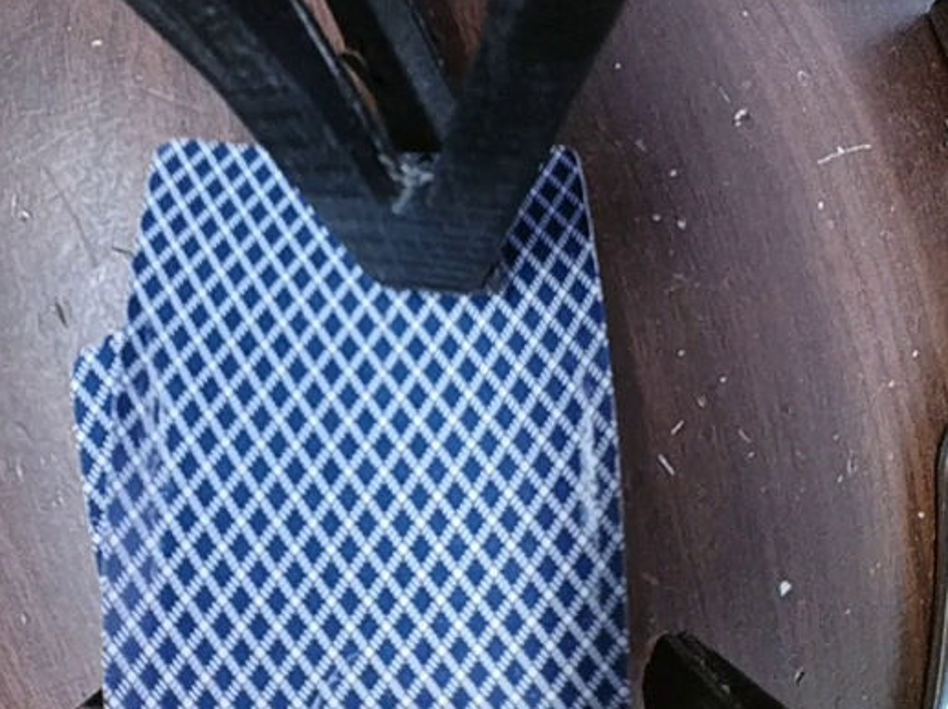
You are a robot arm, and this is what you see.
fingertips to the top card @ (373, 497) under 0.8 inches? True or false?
false
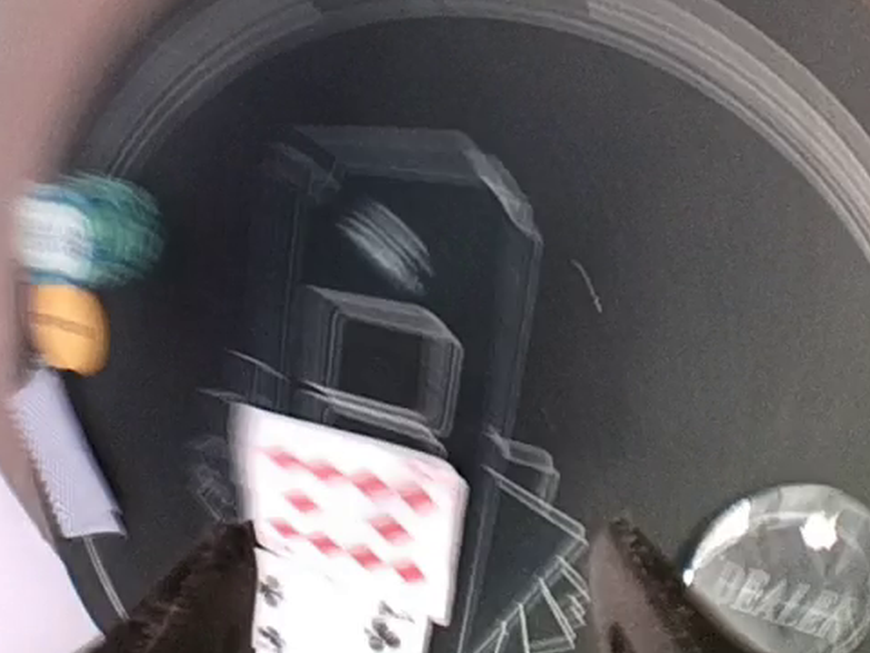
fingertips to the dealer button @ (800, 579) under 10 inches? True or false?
true
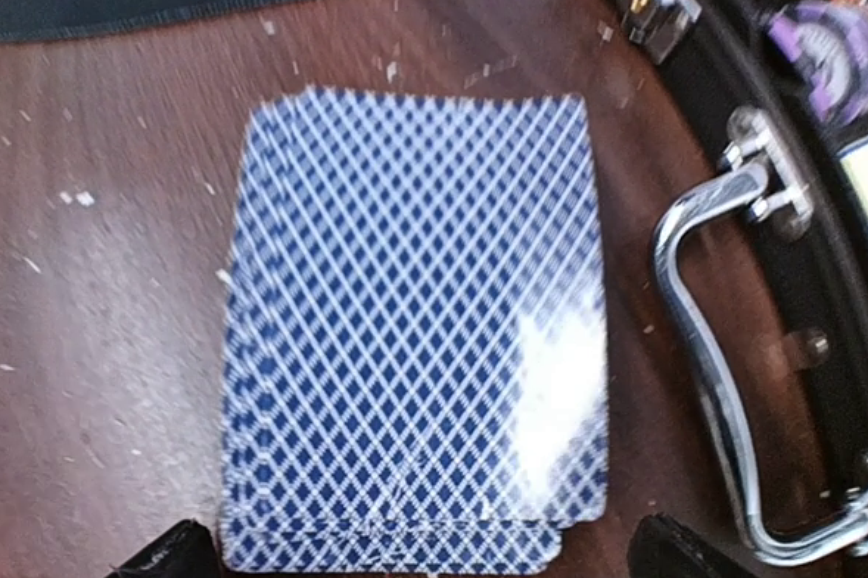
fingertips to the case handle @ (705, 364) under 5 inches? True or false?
true
